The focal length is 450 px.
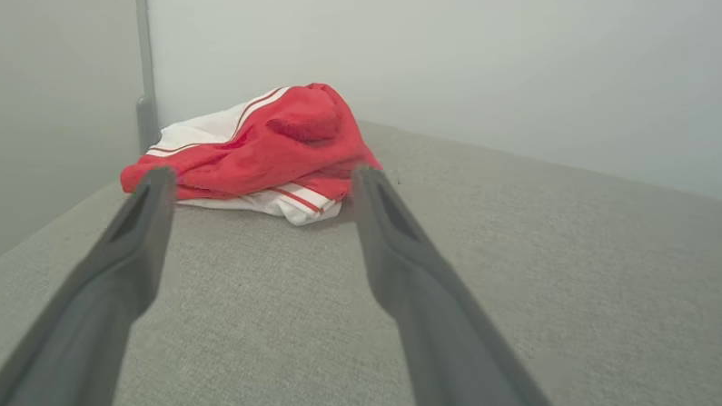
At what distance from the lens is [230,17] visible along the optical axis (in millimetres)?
752

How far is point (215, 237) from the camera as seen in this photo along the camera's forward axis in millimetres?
335

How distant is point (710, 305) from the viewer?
334 mm

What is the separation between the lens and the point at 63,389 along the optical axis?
5.7 cm

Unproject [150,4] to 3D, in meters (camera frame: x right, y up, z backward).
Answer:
(-0.412, 0.390, -0.786)

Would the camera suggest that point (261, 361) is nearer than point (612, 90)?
Yes

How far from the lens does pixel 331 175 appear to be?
13.65 inches

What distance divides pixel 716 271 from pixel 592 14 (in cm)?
38.4

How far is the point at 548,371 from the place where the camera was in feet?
0.901

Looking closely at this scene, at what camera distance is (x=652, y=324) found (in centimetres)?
31.2

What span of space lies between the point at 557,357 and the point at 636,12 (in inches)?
20.11

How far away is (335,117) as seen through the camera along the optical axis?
348mm

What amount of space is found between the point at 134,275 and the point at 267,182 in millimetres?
257

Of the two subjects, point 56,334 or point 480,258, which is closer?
point 56,334

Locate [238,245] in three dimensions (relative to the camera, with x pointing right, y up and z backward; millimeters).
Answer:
(-92, -32, -331)

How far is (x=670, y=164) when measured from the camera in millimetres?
678

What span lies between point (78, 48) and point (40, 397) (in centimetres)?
80.0

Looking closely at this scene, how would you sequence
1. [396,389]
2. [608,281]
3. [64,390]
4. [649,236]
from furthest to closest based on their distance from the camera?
[649,236], [608,281], [396,389], [64,390]

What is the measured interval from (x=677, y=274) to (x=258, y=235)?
302 mm

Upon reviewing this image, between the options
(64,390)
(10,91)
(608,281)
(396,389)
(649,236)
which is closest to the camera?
(64,390)

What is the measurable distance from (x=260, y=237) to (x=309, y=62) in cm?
49.5

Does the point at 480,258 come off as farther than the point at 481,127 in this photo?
No

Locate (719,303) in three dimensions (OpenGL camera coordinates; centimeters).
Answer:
(23.4, -6.5, -33.7)
